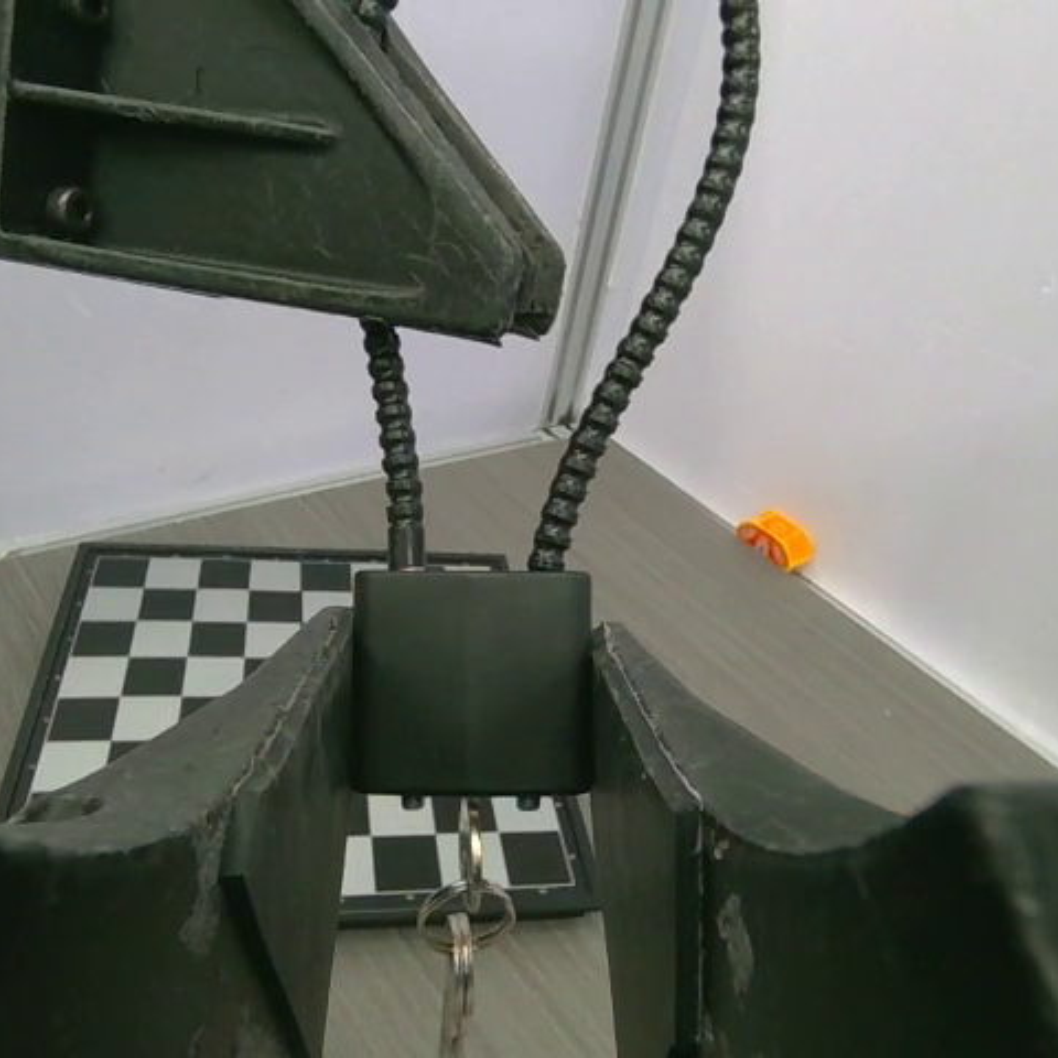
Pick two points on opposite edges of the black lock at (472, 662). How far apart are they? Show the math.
True span ~ 3.0 cm
Endpoints: (472, 571), (472, 794)
Span in the image = 794 - 571 = 223 px
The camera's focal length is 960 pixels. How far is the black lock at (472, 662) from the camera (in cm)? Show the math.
Depth = focal length * true span / span in the image = 960 * 3.0 / 223 = 12.9 cm
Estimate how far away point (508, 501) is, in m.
0.858
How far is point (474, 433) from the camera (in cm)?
101.4
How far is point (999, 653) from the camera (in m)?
0.725
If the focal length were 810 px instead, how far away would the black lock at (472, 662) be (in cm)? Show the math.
Depth = focal length * true span / span in the image = 810 * 3.0 / 223 = 10.9 cm
